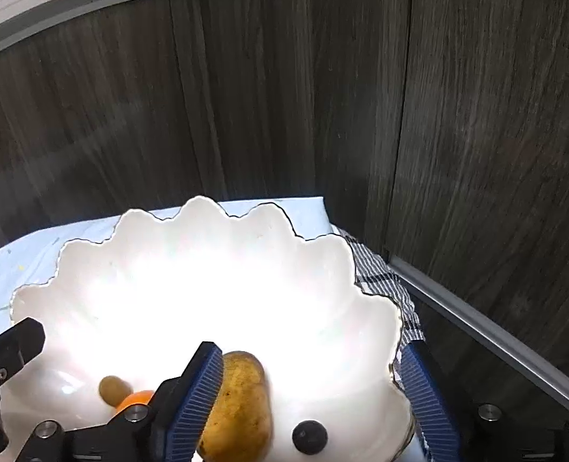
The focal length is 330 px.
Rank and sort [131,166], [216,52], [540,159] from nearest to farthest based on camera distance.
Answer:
[540,159] → [216,52] → [131,166]

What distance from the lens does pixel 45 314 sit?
0.212m

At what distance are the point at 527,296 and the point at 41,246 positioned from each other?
21.37 inches

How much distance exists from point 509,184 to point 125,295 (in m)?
0.322

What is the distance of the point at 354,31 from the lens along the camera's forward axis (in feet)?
0.853

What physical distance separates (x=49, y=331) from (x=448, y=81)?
368 mm

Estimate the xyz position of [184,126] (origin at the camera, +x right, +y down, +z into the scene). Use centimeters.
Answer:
(-17.6, -18.5, 54.8)

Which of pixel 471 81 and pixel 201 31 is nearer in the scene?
pixel 471 81

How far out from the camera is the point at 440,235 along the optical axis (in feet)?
0.955

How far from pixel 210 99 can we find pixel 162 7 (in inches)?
7.56

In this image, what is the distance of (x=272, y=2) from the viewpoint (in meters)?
0.319

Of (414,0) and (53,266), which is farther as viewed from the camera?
(53,266)

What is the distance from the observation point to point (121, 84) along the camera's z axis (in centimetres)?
43.8

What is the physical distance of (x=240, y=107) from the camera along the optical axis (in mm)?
480

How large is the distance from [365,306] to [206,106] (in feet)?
1.617

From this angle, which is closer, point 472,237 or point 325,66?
point 472,237

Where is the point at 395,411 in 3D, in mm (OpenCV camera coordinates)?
(50, 83, 131)

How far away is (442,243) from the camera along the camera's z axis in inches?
11.51

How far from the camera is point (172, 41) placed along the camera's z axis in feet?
1.488

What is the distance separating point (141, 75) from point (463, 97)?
0.456m

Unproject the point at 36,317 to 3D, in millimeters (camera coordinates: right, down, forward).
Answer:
(-200, 63, 205)

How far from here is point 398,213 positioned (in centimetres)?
32.5

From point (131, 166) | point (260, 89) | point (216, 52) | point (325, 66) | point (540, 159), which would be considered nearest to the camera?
point (540, 159)
